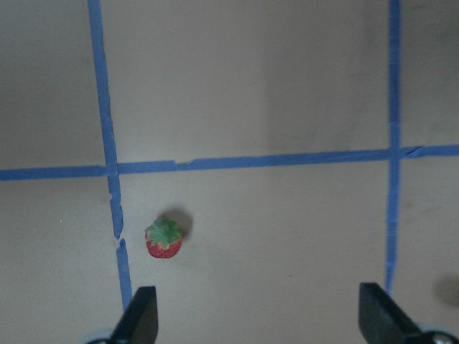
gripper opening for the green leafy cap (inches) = 1.0
